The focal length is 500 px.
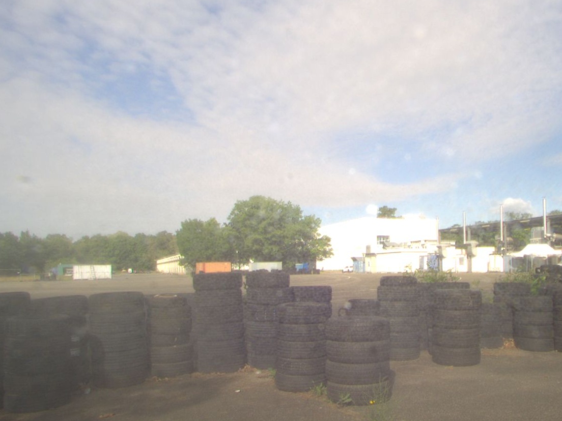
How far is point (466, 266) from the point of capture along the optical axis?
74.9 metres

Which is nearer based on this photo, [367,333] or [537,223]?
[367,333]

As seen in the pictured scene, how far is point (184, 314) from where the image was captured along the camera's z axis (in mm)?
6676

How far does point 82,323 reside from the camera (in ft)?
20.6

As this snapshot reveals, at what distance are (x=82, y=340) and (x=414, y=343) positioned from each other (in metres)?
4.47

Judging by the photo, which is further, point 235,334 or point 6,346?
point 235,334

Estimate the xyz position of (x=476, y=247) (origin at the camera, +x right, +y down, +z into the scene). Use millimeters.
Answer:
(29476, 5341, 72712)

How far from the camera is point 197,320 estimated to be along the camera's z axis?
6844 millimetres

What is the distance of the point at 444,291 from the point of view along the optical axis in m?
7.15

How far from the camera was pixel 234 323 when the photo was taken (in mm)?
6772

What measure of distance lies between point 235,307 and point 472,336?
3.27 meters

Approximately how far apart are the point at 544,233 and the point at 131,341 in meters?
63.2

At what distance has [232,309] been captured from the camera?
6744 millimetres

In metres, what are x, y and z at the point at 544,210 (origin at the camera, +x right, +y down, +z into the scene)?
(32.81, -0.05, 59.38)

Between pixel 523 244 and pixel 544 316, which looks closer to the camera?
pixel 544 316

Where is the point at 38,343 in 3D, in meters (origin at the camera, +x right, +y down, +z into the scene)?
(-2.47, 1.32, 5.32)

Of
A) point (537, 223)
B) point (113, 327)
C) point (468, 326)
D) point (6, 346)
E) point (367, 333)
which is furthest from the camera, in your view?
point (537, 223)

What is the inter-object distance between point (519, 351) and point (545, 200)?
59.2 meters

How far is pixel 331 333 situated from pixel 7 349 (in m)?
3.30

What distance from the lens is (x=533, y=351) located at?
7.75 m

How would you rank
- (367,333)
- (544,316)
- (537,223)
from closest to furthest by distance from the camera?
1. (367,333)
2. (544,316)
3. (537,223)

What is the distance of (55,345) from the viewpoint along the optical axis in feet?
17.6

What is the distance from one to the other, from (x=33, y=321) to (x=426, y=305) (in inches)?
219
